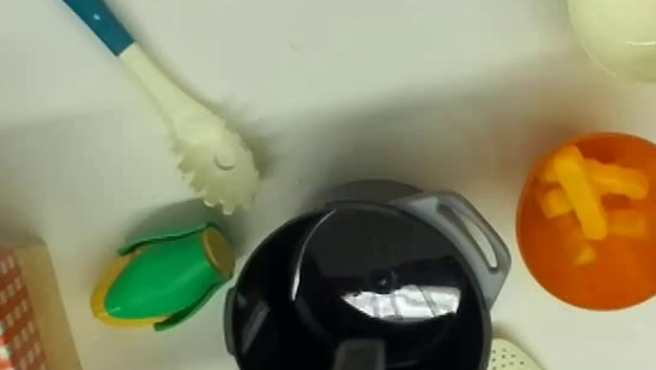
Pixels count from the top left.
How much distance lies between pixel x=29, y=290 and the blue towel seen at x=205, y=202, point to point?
not in this picture
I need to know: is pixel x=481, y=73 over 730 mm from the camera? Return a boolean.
false
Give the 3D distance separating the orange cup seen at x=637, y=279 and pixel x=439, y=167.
about 122 mm
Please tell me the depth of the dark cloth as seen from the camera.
no dark cloth in view
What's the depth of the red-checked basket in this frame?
about 409 mm
